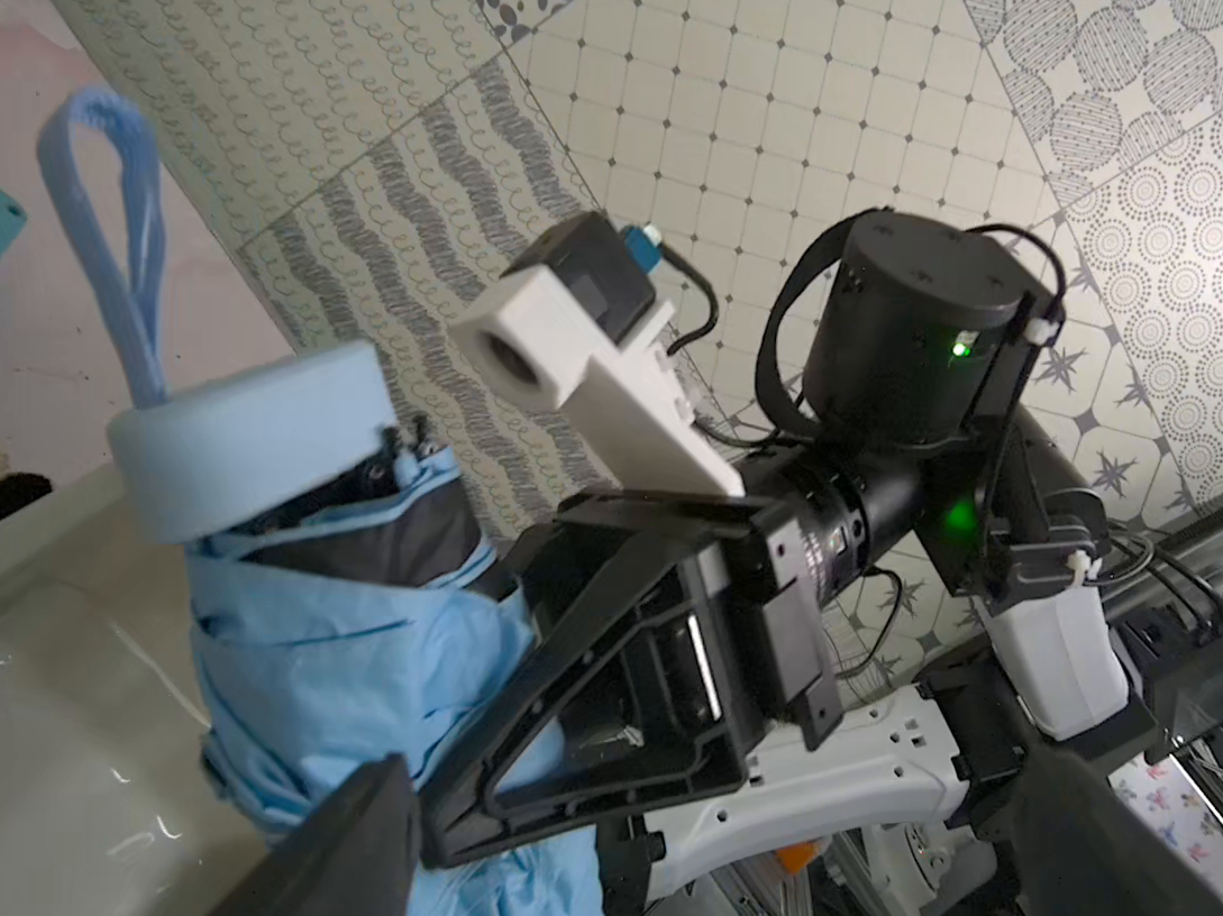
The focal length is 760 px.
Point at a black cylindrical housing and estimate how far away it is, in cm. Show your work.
Location: (930, 286)
Endpoints: (881, 447), (952, 227)
Size in pixels = √((952 - 881)² + (447 - 227)²) = 231 px
True size ≈ 7.6 cm
Distance = focal length · true size / size in pixels = 760 · 7.6 / 231 = 25.0 cm
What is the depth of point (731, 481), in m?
0.229
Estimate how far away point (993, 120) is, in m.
0.637
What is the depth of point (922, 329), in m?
0.232
